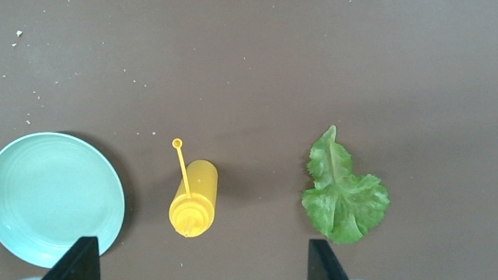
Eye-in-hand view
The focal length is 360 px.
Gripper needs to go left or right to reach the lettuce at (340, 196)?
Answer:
right
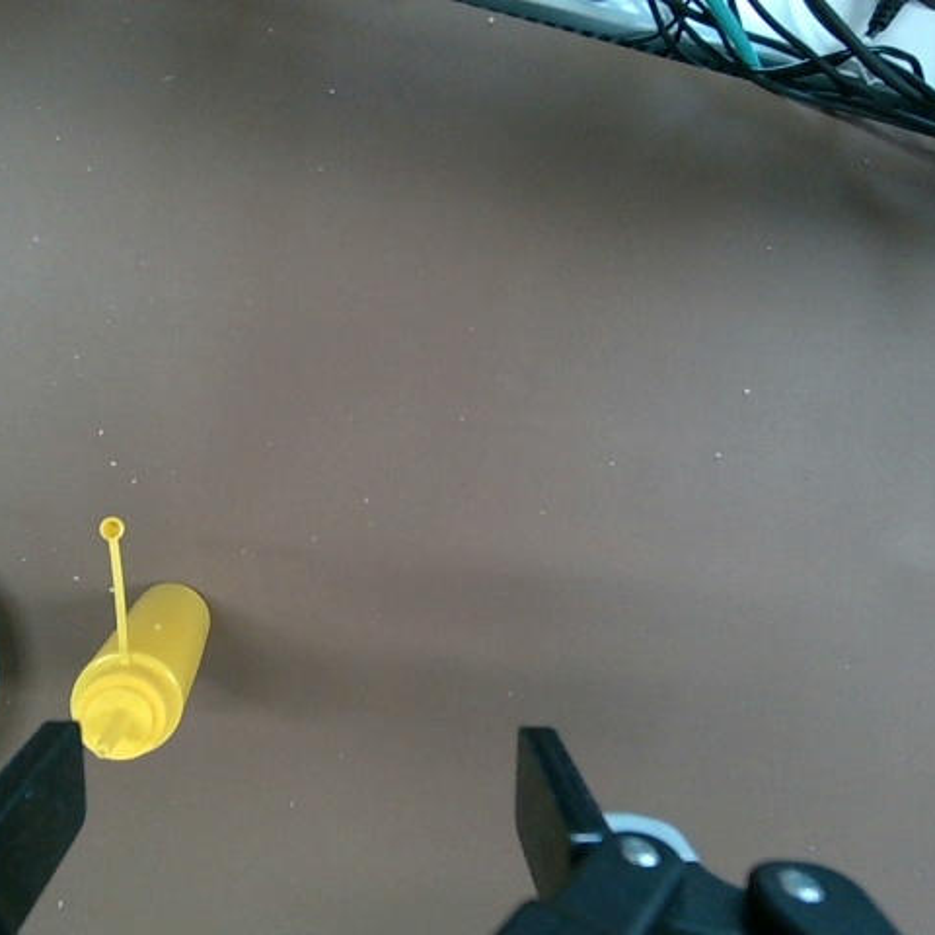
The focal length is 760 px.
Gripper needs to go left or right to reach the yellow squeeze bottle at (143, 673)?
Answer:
left
